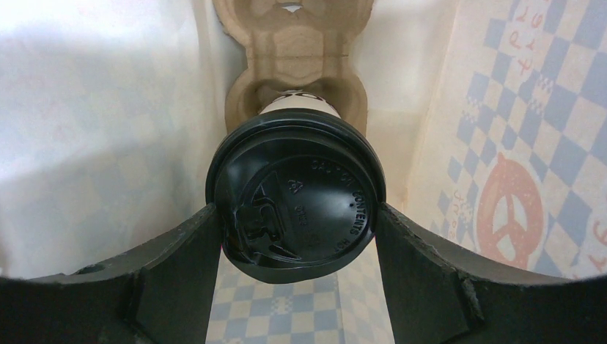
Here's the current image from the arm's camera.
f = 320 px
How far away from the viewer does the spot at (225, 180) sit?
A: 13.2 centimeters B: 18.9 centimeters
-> A
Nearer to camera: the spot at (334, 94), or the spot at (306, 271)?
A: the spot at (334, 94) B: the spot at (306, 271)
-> B
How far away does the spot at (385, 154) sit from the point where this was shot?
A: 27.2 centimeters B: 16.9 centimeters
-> A
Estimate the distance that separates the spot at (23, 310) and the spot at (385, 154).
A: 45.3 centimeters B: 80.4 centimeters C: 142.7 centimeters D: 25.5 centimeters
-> D
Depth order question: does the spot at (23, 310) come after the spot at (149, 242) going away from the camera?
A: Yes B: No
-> B
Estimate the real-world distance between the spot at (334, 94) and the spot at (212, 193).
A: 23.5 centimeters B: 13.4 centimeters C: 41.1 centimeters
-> B
